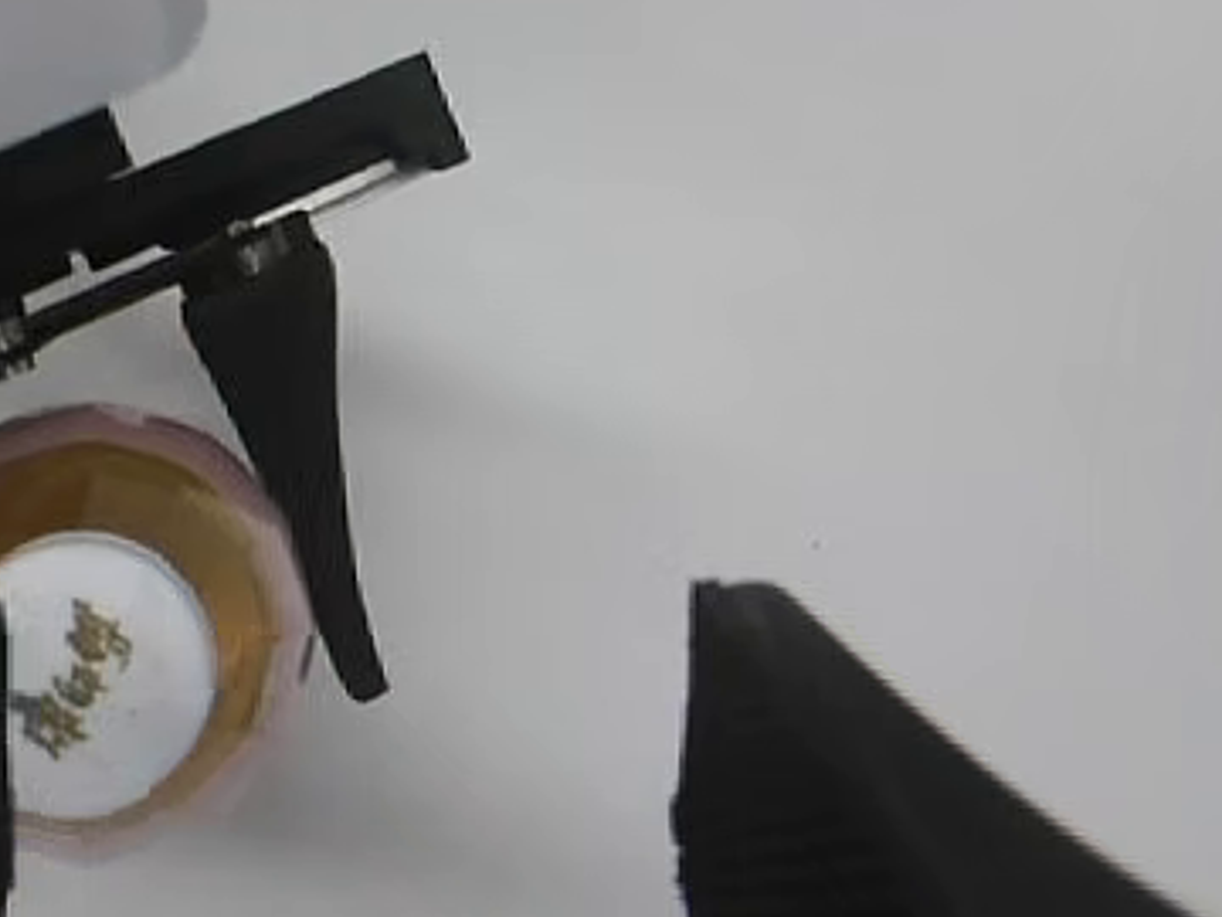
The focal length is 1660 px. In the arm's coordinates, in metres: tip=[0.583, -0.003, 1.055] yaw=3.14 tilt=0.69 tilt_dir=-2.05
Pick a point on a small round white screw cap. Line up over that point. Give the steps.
Small round white screw cap: at (96, 684)
Spot straight below the gripper: (149, 692)
Offset right in the image: about -0.005 m
Offset up in the image: about 0.001 m
Image right, in the arm's axes = (cos(yaw), sin(yaw)) = (cos(3.14), sin(3.14)) = (-1.000, 0.002)
Image up, in the arm's axes = (-sin(yaw), cos(yaw)) = (-0.002, -1.000)
Move = offset right * image right + offset up * image up = -0.005 * (-1.000, 0.002) + 0.001 * (-0.002, -1.000) = (0.005, -0.001) m
New position = tip + move = (0.583, -0.003) + (0.005, -0.001) = (0.588, -0.004) m
Distance to move = sqrt(0.005^2 + (-0.001)^2) = 0.005 m
Already lined up (within 0.02 m)? 0.005 < 0.02, so yes
